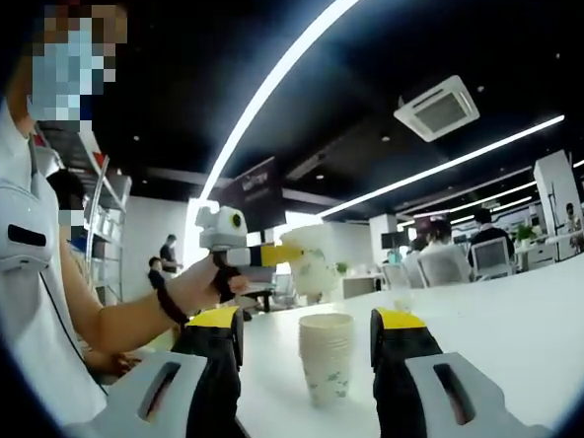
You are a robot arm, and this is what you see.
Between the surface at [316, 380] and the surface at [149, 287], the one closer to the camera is the surface at [316, 380].
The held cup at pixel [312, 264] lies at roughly 0.24 metres from the camera.
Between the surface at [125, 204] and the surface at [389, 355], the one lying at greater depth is the surface at [125, 204].
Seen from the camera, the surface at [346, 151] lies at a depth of 3.77 metres.
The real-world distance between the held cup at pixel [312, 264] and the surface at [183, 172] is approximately 4.34 metres.
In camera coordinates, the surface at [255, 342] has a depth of 0.50 metres.
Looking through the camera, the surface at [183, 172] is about 3.81 metres away.
